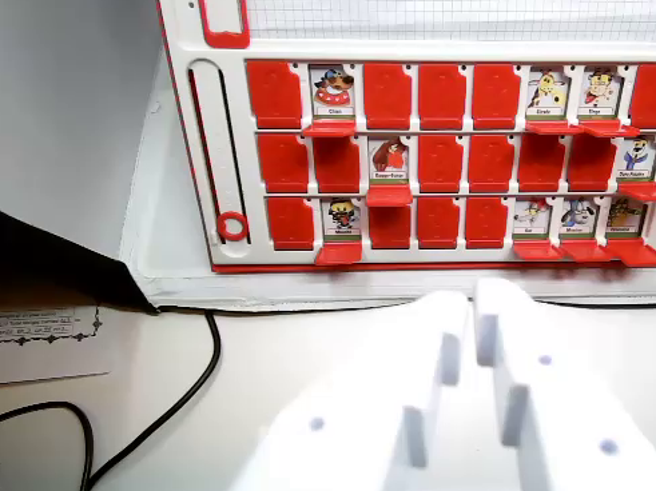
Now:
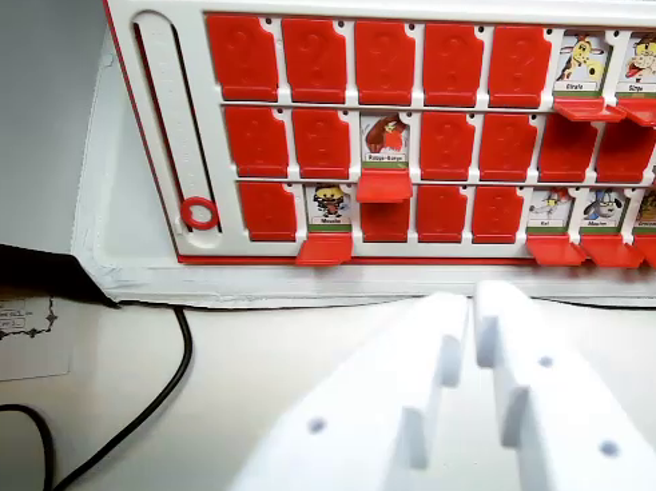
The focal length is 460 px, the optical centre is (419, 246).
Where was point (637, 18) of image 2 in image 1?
[587, 54]
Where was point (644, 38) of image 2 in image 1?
[596, 71]
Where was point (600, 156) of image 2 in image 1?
[570, 169]
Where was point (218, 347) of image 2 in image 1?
[243, 347]
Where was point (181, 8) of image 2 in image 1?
[227, 57]
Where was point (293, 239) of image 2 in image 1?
[311, 248]
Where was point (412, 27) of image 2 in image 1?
[408, 67]
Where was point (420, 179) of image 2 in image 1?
[419, 192]
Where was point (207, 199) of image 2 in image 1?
[240, 213]
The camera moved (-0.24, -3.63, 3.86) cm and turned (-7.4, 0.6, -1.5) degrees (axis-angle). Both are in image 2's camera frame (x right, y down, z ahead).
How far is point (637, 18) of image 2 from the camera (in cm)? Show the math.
Same point in image 1: (587, 54)
Lens distortion: small
Corrected for the turn = (587, 54) rotated by (7.4, -0.6, 1.5) degrees = (598, -14)
Shift in x = 598 − 637 = -39 px
Pixels from centre = 598 − 419 = 179 px
Depth = (focal length × move right − pixels from centre × move ahead) / shift = (460 × (-0.24) − 179 × 3.86) / (-39) = (-110.4 − 690.94) / (-39) = -801.34 / (-39) = 20.5 cm
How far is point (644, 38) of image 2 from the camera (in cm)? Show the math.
Same point in image 1: (596, 71)
Lens distortion: small
Corrected for the turn = (596, 71) rotated by (7.4, -0.6, 1.5) degrees = (606, 5)
Shift in x = 606 − 644 = -38 px
Pixels from centre = 606 − 419 = 187 px
Depth = (focal length × move right − pixels from centre × move ahead) / shift = (460 × (-0.24) − 187 × 3.86) / (-38) = (-110.4 − 721.82) / (-38) = -832.22 / (-38) = 21.9 cm
